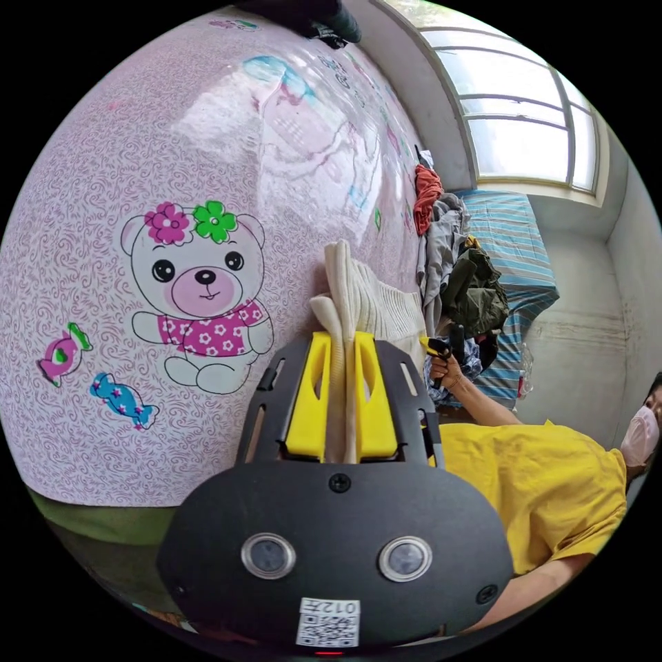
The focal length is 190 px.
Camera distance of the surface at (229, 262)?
Roughly 12.5 centimetres
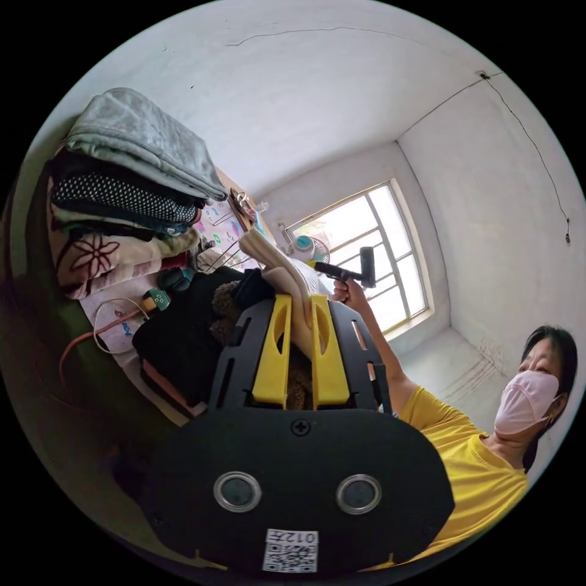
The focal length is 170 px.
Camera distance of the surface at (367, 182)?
Roughly 215.3 centimetres
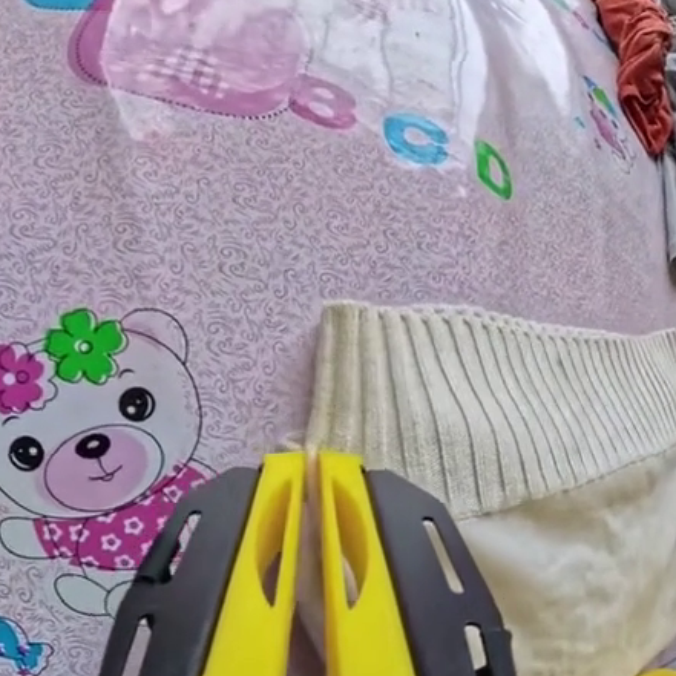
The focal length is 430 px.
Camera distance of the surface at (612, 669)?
Roughly 23.2 centimetres
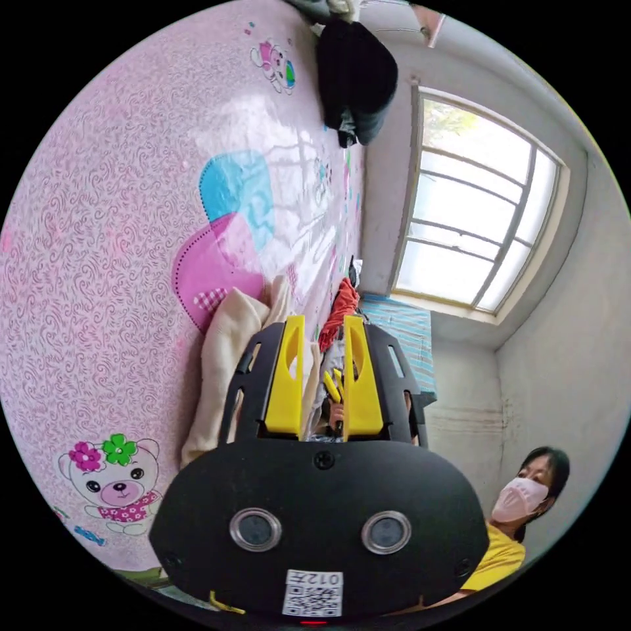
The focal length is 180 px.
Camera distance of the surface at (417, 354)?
Roughly 183.6 centimetres
